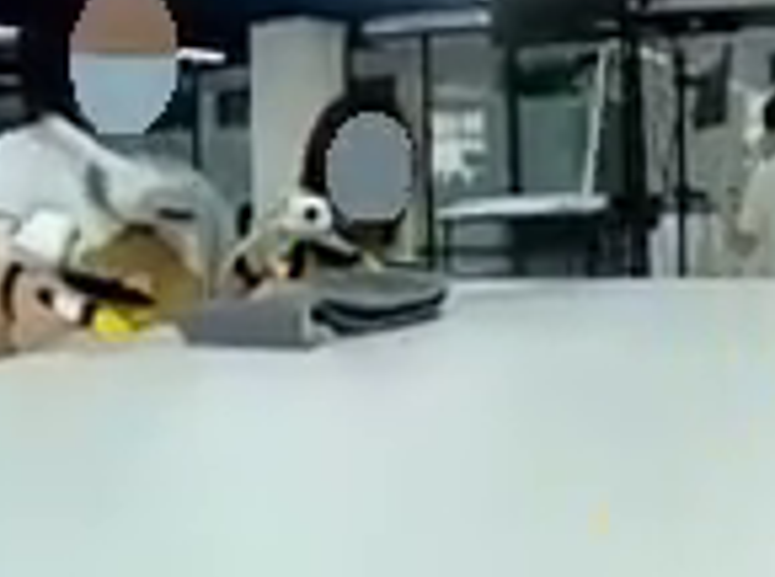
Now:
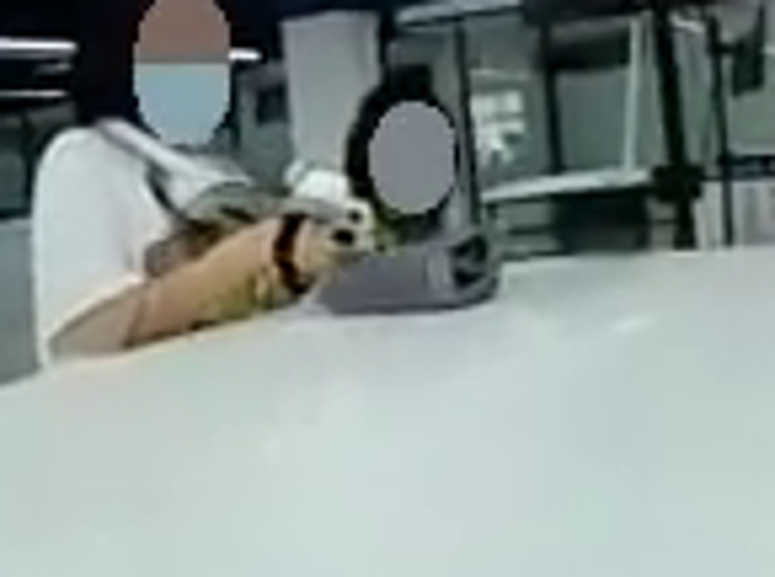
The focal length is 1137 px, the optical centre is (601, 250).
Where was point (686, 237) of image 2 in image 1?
[640, 267]
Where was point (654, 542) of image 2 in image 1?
[598, 564]
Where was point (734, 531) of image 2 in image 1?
[679, 558]
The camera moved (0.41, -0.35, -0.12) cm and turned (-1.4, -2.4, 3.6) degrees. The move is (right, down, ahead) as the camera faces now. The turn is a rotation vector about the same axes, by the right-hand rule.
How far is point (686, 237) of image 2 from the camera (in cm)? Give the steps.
Match in image 1: (640, 267)
Lens distortion: small
With the camera's turn undone = (640, 267) rotated by (1.4, 2.4, -3.6) degrees = (688, 235)
Parallax in x = 688 - 686 = 2 px, too small to triangulate
Depth ≈ 202.0 cm
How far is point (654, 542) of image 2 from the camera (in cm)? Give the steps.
Match in image 1: (598, 564)
Lens distortion: too large to triangulate
Depth ≈ 49.7 cm
